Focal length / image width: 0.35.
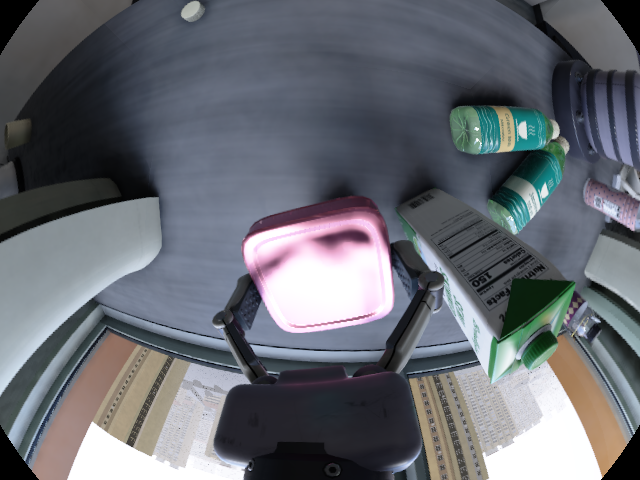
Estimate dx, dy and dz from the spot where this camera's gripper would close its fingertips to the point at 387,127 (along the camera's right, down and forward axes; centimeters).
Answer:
(7.9, -15.4, 10.8)

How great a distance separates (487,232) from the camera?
145 mm

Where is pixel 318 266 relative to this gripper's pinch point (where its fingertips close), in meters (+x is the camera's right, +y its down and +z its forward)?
(-0.003, -0.006, -0.014)

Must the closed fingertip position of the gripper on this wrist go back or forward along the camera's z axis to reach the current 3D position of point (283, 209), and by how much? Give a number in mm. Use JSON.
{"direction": "forward", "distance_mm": 157}

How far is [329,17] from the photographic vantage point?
0.173 m

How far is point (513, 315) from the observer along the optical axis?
84 mm

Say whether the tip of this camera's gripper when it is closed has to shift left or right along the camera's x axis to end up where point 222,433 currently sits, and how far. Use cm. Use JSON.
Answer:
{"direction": "left", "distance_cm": 2.8}

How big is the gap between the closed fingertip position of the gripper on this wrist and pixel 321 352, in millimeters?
348

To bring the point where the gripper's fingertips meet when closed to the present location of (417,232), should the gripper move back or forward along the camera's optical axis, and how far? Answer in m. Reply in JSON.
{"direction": "forward", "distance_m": 0.077}

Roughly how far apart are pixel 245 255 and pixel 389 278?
0.255 feet

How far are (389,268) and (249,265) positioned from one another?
0.074 metres

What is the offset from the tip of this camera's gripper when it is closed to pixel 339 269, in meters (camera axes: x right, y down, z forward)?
(0.008, -0.004, -0.014)

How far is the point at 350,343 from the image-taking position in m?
0.398

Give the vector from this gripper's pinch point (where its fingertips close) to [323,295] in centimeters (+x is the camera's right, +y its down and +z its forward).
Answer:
(0.0, 1.2, -0.6)

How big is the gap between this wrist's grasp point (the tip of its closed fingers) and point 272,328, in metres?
0.308

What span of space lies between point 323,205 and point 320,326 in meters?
0.075

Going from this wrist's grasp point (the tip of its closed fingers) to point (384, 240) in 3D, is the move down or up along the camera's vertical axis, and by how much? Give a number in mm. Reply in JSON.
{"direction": "up", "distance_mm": 19}

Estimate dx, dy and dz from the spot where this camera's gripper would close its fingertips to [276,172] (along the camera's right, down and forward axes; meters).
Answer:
(-0.056, -0.103, 0.136)

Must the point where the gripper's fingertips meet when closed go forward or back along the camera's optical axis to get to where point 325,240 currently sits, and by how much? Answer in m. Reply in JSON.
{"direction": "back", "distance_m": 0.021}

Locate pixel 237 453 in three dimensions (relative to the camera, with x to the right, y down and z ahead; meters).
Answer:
(-0.020, 0.052, 0.034)
